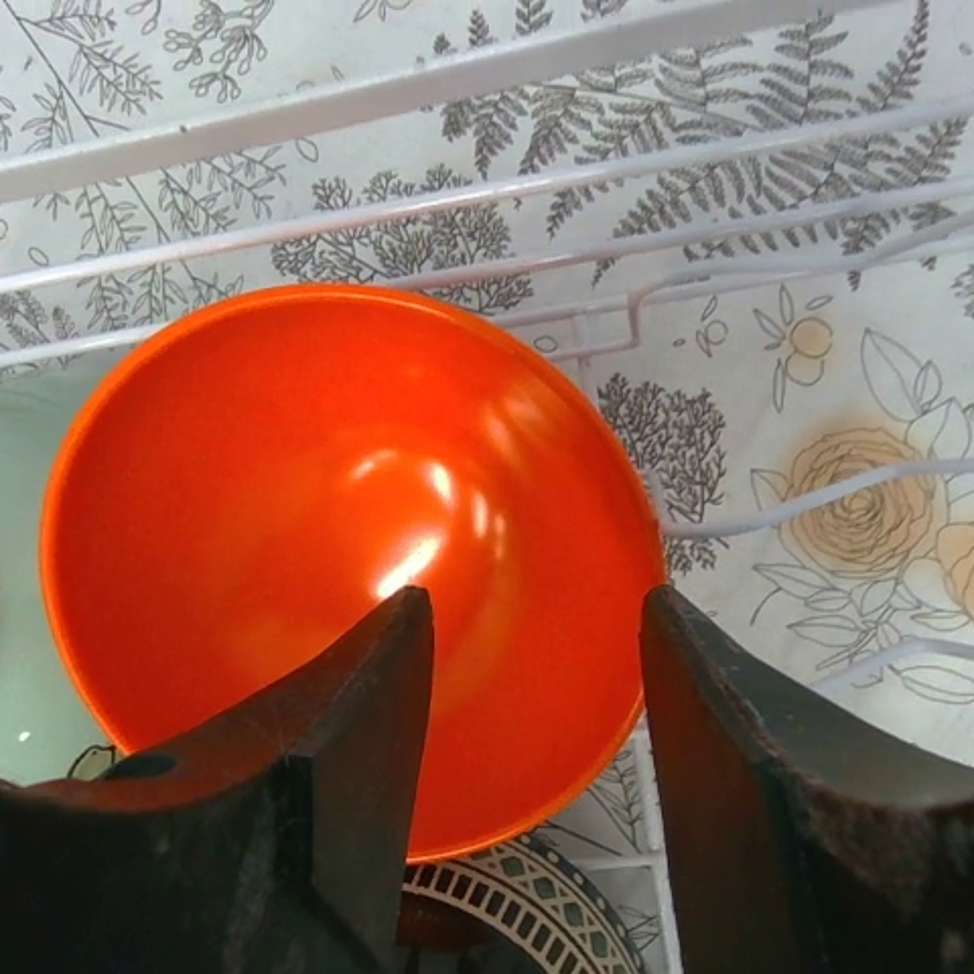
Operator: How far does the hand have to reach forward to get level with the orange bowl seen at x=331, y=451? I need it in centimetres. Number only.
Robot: 4
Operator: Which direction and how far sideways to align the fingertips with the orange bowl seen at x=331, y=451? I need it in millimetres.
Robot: 41 left
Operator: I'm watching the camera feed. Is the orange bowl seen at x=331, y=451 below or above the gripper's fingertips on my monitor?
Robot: above
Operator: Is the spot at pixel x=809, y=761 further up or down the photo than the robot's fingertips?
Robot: down
